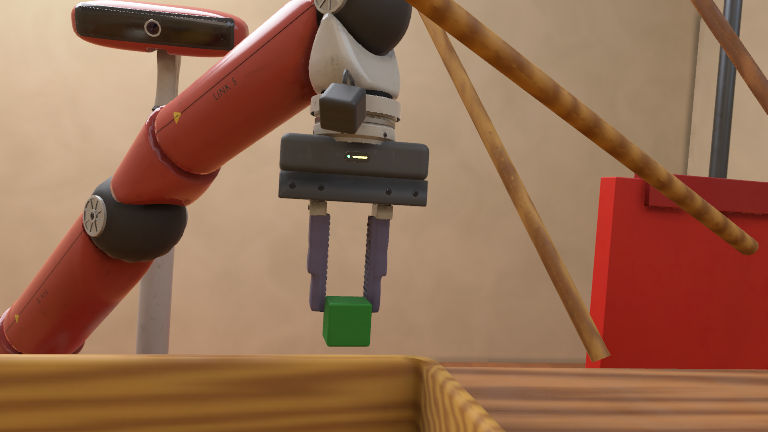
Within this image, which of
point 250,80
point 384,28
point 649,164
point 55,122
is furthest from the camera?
point 55,122

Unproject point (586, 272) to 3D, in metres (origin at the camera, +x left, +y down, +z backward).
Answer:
(-1.213, 0.338, -3.288)

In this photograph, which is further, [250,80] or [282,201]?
[282,201]

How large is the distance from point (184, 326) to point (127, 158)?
8.306 ft

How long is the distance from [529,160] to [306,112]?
1304 mm

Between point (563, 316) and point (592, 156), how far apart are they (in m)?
0.967

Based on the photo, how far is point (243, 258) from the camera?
9.520 ft

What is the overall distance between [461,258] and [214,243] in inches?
53.47

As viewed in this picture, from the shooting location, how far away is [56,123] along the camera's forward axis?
2700 mm

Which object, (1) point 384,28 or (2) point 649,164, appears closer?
(2) point 649,164

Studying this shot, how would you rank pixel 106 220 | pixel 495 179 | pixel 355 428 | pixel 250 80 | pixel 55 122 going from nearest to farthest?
pixel 355 428
pixel 250 80
pixel 106 220
pixel 55 122
pixel 495 179

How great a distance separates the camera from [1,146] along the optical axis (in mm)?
2659

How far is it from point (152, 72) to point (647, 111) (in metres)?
2.816

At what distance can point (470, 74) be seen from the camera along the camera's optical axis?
10.148 feet

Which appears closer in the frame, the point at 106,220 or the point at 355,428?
the point at 355,428

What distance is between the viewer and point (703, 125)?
325.8 centimetres

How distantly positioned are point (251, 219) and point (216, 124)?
2.485 m

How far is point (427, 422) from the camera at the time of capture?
12.57 inches

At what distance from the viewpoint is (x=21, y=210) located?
2689 mm

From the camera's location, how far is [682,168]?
3380 mm

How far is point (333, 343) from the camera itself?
397 mm

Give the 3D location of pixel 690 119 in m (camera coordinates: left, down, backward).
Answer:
(-1.884, -0.593, -3.375)

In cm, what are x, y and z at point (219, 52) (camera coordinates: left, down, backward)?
(25.3, -25.1, -84.3)
